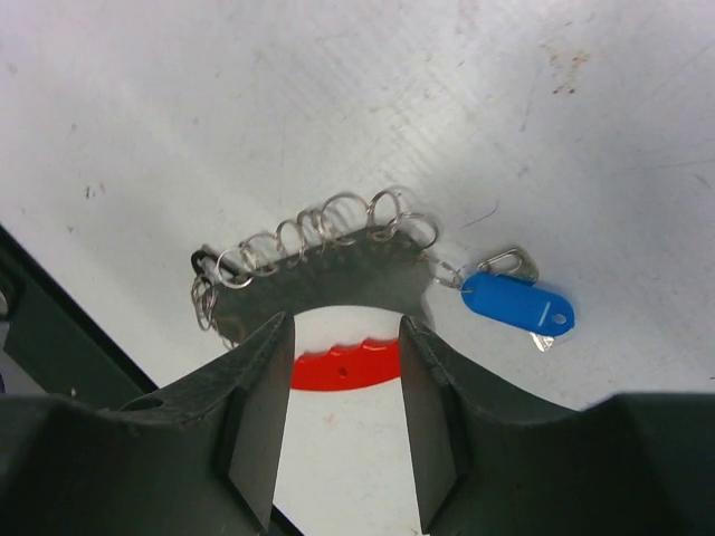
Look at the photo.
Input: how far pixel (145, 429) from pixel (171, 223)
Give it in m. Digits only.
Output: 0.247
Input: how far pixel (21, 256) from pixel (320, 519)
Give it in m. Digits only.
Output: 0.322
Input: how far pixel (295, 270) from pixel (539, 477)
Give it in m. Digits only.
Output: 0.203
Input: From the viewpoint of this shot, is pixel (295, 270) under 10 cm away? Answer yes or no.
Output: No.
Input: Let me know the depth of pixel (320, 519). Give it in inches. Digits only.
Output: 13.6
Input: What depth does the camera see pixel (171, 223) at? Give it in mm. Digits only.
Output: 268
